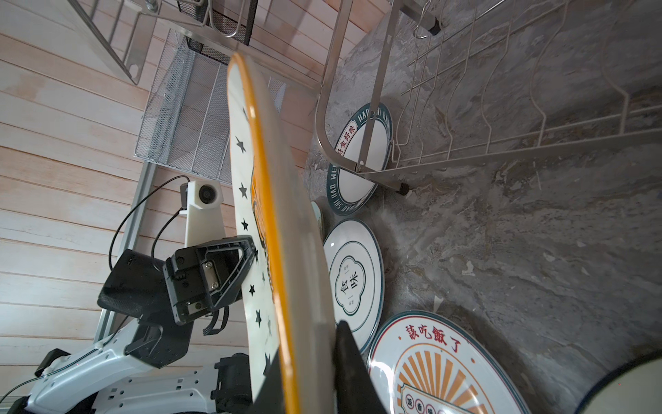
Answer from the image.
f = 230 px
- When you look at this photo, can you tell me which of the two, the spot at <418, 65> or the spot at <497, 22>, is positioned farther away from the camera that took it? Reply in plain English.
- The spot at <418, 65> sits farther back.
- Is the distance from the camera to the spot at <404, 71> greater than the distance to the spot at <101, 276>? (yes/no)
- no
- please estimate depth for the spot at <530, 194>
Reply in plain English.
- Estimated at 19.5 cm.
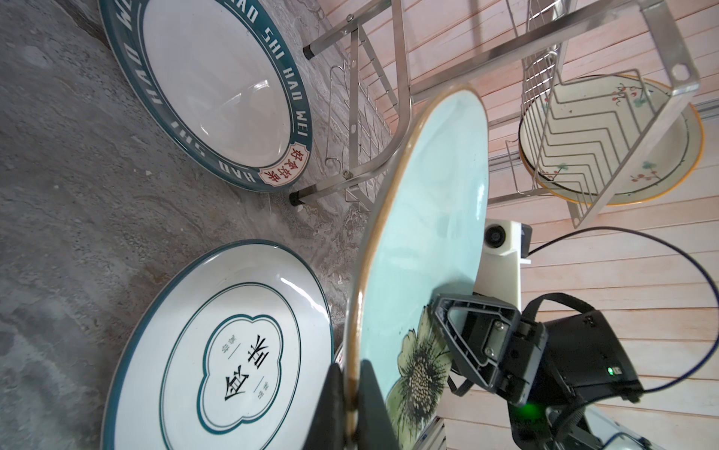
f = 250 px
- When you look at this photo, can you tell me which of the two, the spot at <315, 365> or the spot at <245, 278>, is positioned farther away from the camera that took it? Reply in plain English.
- The spot at <315, 365> sits farther back.
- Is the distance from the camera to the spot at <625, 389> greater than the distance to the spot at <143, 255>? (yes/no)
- yes
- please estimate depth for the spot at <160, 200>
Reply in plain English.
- Estimated at 17.9 cm.
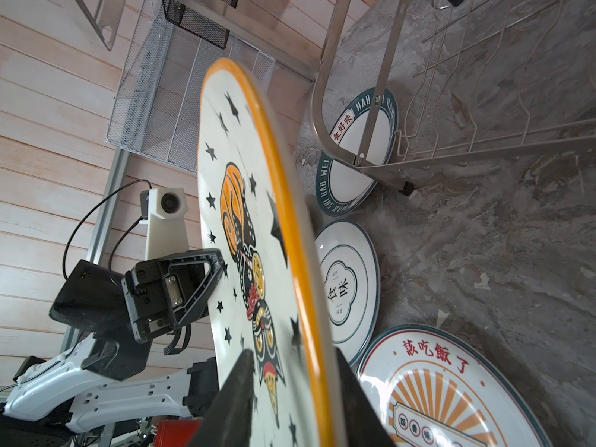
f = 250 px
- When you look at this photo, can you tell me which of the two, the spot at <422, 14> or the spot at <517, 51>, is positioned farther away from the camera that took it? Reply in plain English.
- The spot at <422, 14> sits farther back.
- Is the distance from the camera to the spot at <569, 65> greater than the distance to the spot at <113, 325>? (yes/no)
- no
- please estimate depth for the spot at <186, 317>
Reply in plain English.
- Estimated at 22.0 cm.
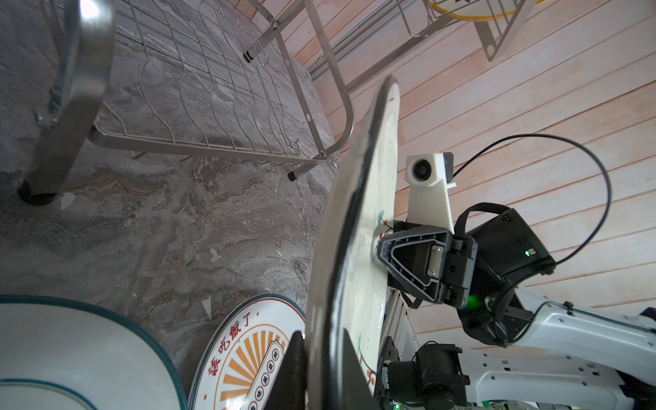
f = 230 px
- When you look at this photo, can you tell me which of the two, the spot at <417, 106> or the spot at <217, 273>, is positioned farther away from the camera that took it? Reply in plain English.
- The spot at <417, 106> sits farther back.
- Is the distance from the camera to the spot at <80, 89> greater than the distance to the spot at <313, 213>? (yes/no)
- no
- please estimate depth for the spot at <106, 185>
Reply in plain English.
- Estimated at 18.4 cm.
